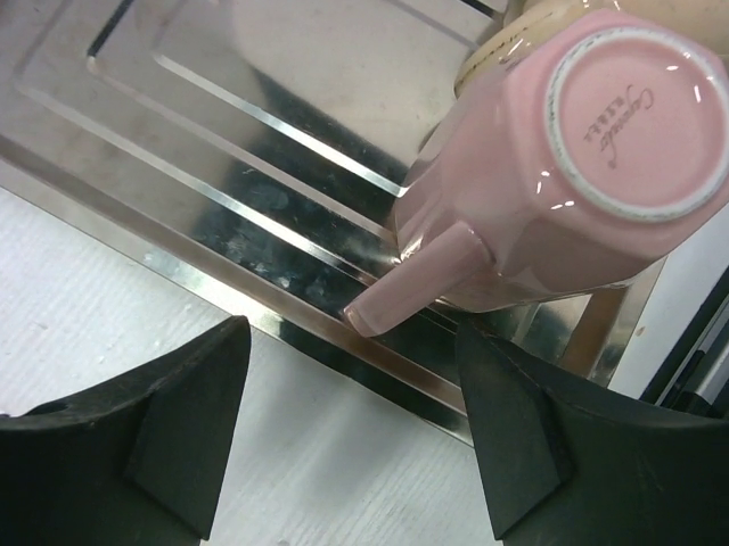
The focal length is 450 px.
depth of pixel (680, 348)
Give it in mm. Return JSON.

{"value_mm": 219}

What's the camera depth reading for pixel (480, 439), in mm? Return JSON.

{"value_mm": 121}

How far off is pixel (408, 433) from whoever took this picture, in mm? Return JSON.

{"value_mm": 200}

Out of pixel (429, 32) and pixel (599, 82), which one is the farther away? Return JSON.

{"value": "pixel (429, 32)"}

From this vantage point, how far off is pixel (695, 338), in mm? Return JSON.

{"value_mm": 222}

How far does the camera sit from pixel (87, 101), in mm? Return JSON.

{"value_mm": 204}

